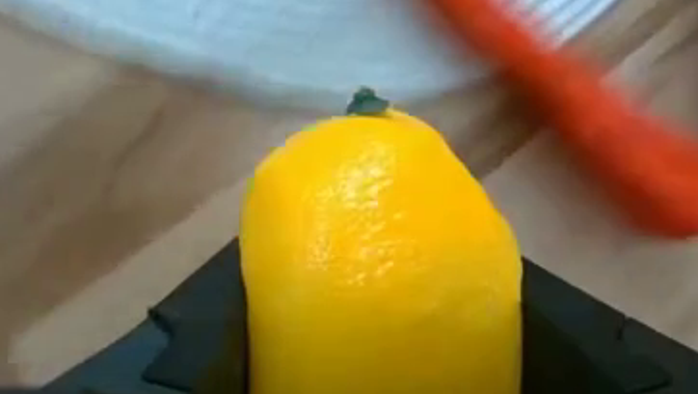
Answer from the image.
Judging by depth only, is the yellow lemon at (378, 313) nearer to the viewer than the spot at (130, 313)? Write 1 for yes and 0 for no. 1
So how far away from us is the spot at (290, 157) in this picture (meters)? 0.092
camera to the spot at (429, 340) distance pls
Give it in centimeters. 7.8
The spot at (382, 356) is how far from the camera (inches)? 3.0
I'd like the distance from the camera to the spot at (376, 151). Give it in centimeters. 8.9
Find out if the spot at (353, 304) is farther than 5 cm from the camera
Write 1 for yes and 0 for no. 1
